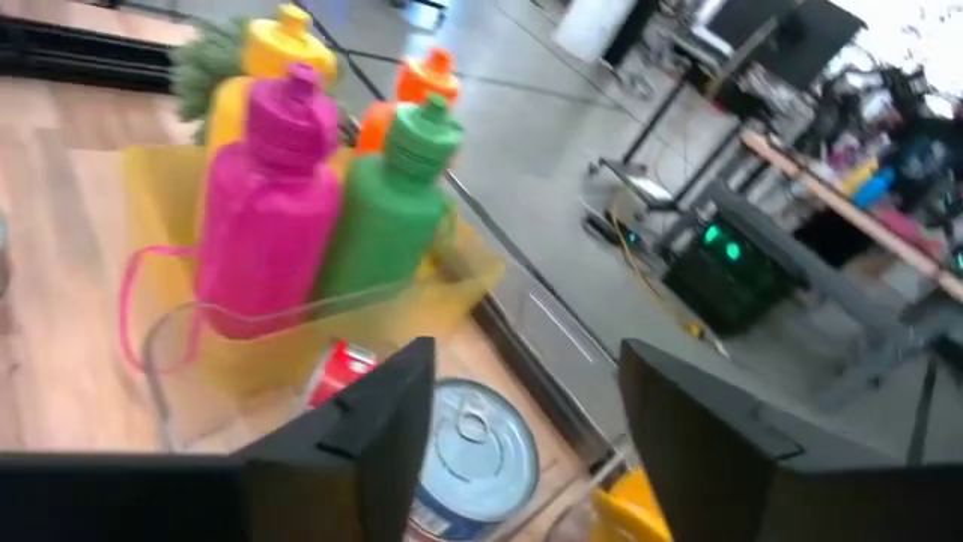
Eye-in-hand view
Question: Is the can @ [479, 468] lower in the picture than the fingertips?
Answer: Yes

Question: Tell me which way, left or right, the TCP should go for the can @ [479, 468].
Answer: Left

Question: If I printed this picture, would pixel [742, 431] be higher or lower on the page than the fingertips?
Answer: Lower

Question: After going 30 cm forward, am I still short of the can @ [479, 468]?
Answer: No

